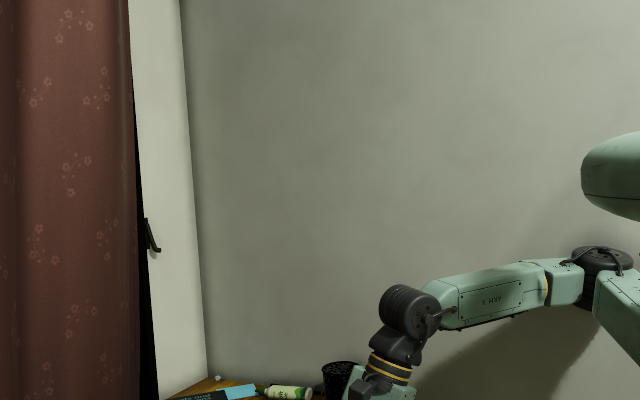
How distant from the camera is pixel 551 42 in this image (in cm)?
106.6

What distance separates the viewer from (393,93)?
47.86 inches

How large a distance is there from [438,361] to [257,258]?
0.465 meters

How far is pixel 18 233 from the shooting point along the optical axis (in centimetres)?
108.2

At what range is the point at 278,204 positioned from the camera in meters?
1.371

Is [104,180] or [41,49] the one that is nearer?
[41,49]

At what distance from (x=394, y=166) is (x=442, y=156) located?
0.331 feet

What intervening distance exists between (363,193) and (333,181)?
74 millimetres

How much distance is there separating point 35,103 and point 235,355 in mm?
728

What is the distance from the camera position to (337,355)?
52.37 inches

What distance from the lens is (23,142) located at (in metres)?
1.083

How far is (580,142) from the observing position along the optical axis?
1.057 metres

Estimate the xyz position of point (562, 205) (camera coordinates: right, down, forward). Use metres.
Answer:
(0.428, 0.010, 1.080)

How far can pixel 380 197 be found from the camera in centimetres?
124.9

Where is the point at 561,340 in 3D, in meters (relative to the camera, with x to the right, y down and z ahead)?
(0.434, 0.253, 1.101)

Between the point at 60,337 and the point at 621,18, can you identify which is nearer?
the point at 621,18

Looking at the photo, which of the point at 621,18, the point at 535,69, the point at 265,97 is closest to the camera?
the point at 621,18

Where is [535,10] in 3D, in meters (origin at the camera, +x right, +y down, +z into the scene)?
(0.378, -0.333, 1.074)

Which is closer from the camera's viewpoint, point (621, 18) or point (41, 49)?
point (621, 18)

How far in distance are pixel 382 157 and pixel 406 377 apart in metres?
0.513

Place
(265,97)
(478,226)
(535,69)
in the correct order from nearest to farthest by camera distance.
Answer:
(535,69)
(478,226)
(265,97)

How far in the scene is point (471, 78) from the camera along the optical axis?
44.82 inches

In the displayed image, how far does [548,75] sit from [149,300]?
932 millimetres
